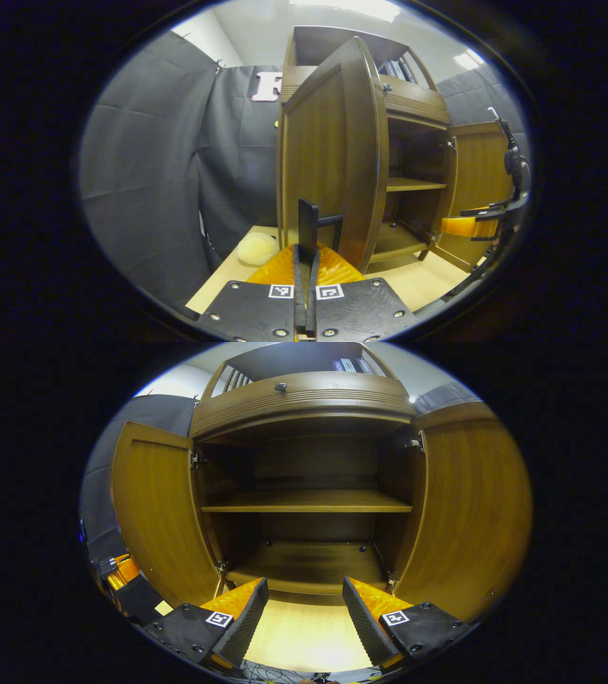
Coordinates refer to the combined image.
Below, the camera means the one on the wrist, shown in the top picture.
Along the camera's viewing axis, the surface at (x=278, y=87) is 41.6 cm out.
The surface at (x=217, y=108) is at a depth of 38.8 cm.
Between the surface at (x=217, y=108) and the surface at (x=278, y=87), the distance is 21.5 cm.
